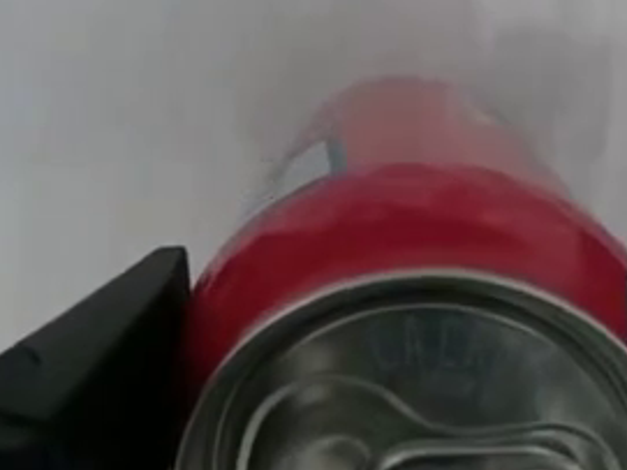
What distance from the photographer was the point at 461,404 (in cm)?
8.3

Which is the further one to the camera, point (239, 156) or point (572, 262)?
point (239, 156)

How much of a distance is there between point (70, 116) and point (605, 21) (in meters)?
0.14

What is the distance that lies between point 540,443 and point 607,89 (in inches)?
5.03

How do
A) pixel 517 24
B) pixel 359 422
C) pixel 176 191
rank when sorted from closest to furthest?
pixel 359 422
pixel 517 24
pixel 176 191

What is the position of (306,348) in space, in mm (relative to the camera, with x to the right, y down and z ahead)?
(-1, 12, 82)

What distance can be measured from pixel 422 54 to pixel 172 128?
69mm

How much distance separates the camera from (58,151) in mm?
207

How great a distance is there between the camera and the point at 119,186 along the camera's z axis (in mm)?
208

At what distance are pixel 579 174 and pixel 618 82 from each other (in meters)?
0.03

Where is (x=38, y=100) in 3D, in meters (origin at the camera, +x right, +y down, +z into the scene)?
(-0.074, -0.036, 0.203)

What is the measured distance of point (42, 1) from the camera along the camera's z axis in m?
0.20

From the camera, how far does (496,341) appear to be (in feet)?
0.27

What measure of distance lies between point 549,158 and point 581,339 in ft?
0.40

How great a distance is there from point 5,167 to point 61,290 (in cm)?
3.8

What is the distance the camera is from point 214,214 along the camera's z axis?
207 millimetres

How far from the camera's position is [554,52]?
0.18m

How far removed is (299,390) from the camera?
83mm

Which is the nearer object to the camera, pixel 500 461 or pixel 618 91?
pixel 500 461

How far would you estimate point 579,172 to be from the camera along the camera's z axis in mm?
192

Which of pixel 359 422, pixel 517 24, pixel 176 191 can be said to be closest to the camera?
pixel 359 422

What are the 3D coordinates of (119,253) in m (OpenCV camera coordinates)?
(-0.054, 0.005, 0.214)
